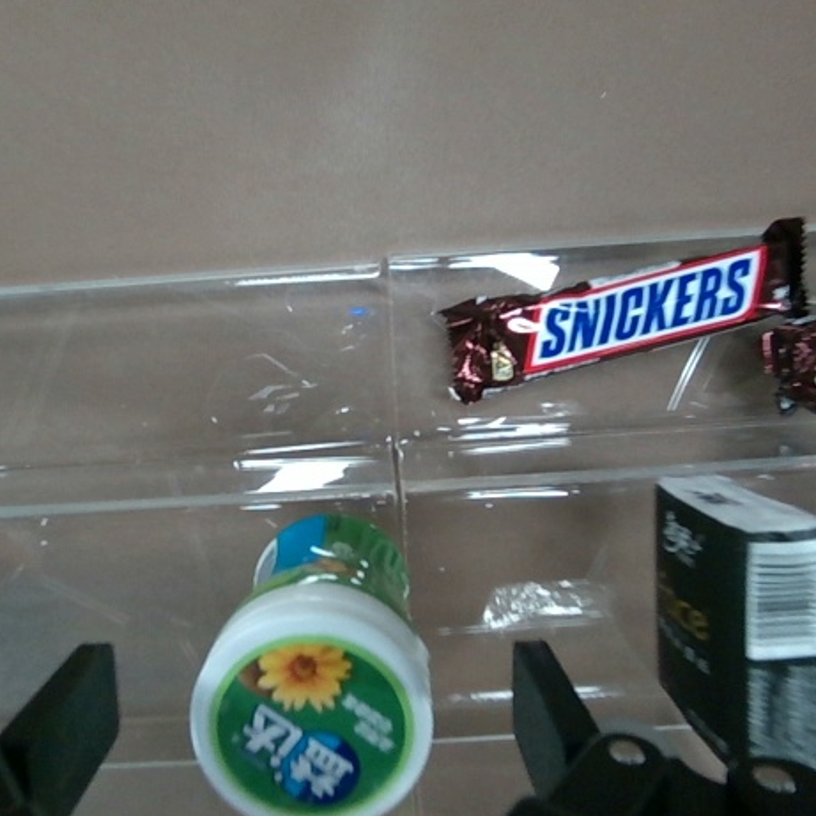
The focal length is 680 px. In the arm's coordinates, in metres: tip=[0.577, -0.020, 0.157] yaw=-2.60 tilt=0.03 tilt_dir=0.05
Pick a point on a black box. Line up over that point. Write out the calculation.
Black box: at (746, 620)
Spot straight below the gripper: (320, 649)
Offset right in the image ≈ 0.108 m
Offset up in the image ≈ -0.005 m (measured in the arm's xy plane; from this camera angle, the point appears above the landing spot)
Image right, in the arm's axes = (cos(yaw), sin(yaw)) = (cos(-2.60), sin(-2.60)) = (-0.857, -0.516)
Image up, in the arm's axes = (-sin(yaw), cos(yaw)) = (0.516, -0.857)
Move = offset right × image right + offset up × image up = 0.108 × (-0.857, -0.516) + (-0.005) × (0.516, -0.857) = (-0.095, -0.051) m
Target = tip + move = (0.577, -0.020) + (-0.095, -0.051) = (0.482, -0.071) m
Length of the move = √((-0.095)² + (-0.051)²) = 0.108 m
Lined up before the move (within 0.02 m)? 0.108 ≥ 0.02, so no
